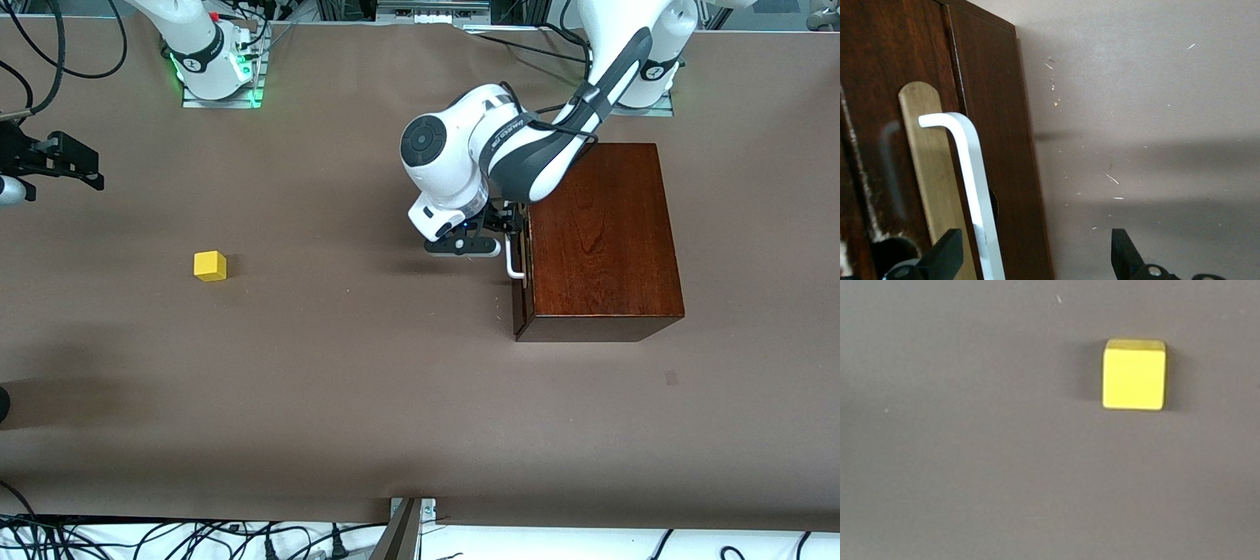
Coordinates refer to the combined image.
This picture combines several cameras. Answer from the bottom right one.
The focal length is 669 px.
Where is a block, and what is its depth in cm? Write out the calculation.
Pixel: (1136, 376)
Edges: (1134, 341), (1134, 409)
Apparent size = 409 − 341 = 68 px
Physical size ≈ 5.7 cm
Distance = focal length × physical size / apparent size = 669 × 5.7 / 68 = 56.1 cm
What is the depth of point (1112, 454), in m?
0.612
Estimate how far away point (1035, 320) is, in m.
0.592
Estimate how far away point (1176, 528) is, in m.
0.622
